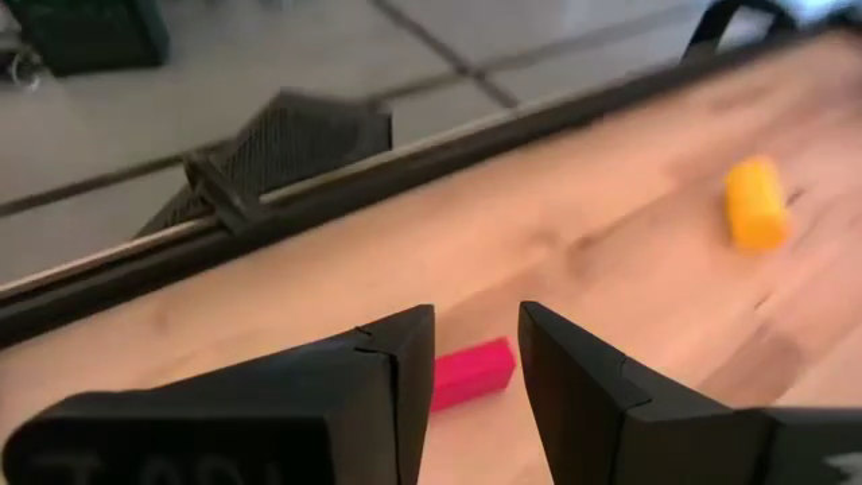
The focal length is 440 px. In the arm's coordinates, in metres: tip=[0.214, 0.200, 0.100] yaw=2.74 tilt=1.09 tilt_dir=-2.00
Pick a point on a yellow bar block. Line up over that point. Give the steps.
Yellow bar block: pixel (758, 216)
Spot straight below the gripper: (444, 463)
Gap right in the picture ≈ 0.198 m
Gap up in the picture ≈ 0.138 m
Picture right, in the arm's axes = (cos(yaw), sin(yaw)) = (cos(2.74), sin(2.74)) = (-0.920, 0.391)
Picture up, in the arm's axes = (-sin(yaw), cos(yaw)) = (-0.391, -0.920)
Move = gap right · picture right + gap up · picture up = 0.198 · (-0.920, 0.391) + 0.138 · (-0.391, -0.920) = (-0.236, -0.050) m
Target = tip + move = (0.214, 0.200) + (-0.236, -0.050) = (-0.022, 0.150) m
Distance to move = √((-0.236)² + (-0.050)²) = 0.241 m
Lined up to begin with (within 0.02 m)? 0.241 ≥ 0.02, so no
